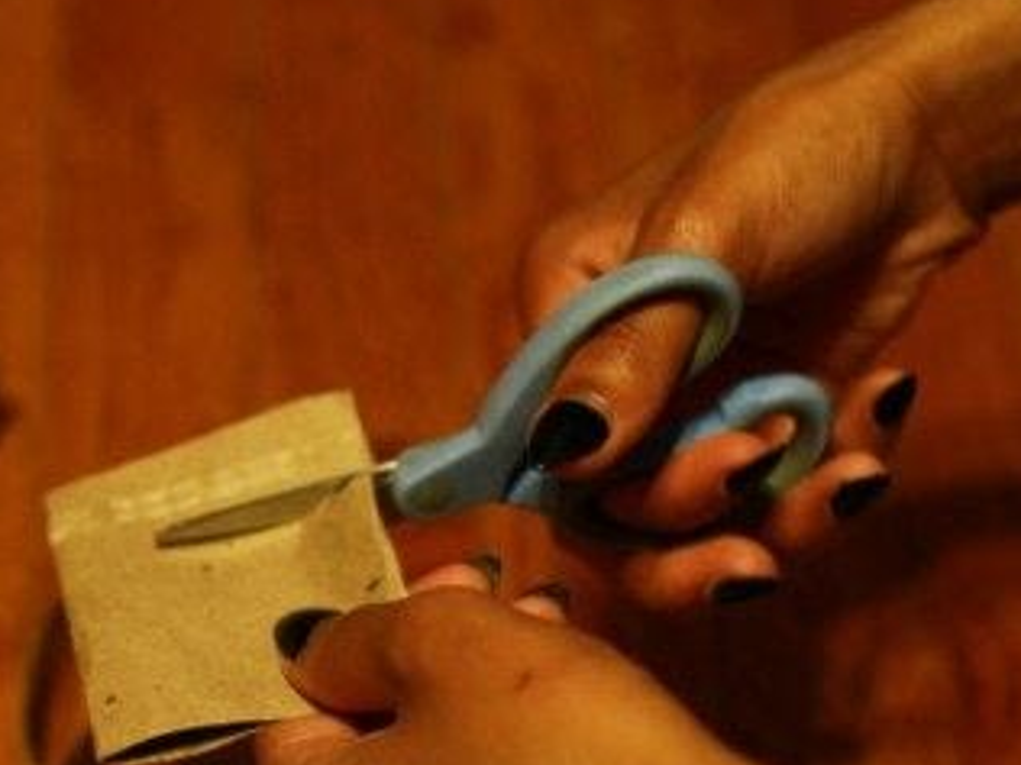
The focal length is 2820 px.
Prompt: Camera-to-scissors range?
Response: 0.560 m

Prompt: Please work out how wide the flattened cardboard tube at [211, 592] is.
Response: 0.065 m

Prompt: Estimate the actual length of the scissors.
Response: 0.137 m

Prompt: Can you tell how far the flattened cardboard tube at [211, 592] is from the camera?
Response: 0.576 m

